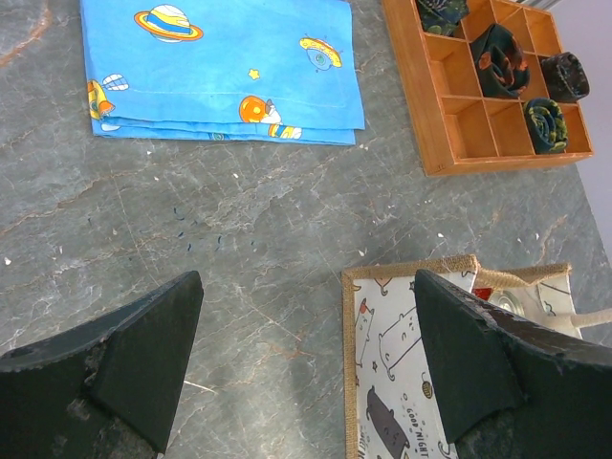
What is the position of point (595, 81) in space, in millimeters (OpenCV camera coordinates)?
(505, -262, 658)

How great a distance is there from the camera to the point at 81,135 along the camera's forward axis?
1.005 ft

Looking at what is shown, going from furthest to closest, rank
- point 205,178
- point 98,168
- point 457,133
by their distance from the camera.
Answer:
point 457,133
point 205,178
point 98,168

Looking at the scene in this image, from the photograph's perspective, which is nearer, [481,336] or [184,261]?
[481,336]

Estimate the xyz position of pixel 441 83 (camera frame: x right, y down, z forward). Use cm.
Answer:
(18.4, -20.7, 52.9)

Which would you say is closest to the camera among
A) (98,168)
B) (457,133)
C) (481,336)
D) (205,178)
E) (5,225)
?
(481,336)

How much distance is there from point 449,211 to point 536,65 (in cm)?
30.3

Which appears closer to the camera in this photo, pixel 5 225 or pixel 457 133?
pixel 5 225

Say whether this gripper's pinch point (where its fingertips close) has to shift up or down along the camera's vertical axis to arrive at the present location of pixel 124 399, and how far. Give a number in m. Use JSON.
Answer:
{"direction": "down", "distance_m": 0.022}

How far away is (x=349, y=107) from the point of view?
440 millimetres

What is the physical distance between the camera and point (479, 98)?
48.9cm

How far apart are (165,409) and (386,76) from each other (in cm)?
47.4

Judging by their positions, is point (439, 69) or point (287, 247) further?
point (439, 69)

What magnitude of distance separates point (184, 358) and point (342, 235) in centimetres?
29.1

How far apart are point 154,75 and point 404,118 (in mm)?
302

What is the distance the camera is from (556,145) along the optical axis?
20.53 inches

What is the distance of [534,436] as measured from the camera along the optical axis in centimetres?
7.0

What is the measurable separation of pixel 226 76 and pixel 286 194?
13.1 cm

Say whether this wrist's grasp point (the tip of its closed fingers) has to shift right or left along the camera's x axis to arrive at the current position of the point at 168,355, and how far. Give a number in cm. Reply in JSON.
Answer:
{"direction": "left", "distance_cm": 4.2}

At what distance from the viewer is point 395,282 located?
33.2 centimetres

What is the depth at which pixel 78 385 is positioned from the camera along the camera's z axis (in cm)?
7.1

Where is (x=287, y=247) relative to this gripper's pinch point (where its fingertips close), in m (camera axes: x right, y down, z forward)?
(-0.022, -0.001, 0.224)

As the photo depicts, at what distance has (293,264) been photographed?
372mm

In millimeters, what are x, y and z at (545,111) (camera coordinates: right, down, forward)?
(349, -176, 552)

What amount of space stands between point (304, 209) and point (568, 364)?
0.337 metres

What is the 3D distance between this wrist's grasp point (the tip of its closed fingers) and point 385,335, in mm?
201

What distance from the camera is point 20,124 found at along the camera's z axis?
288mm
